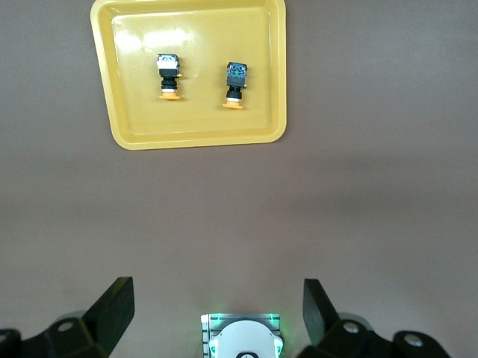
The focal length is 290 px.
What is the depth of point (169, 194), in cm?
61.9
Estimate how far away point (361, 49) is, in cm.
53.3
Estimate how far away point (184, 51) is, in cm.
53.5
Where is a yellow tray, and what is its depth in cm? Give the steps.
Position in the image: (210, 33)
Opposite edges: (101, 74), (285, 74)
Span in the image = 285 - 101 = 184 px
Actual span ≈ 33.6 cm
Depth = focal length * actual span / span in the image = 290 * 33.6 / 184 = 53.0 cm
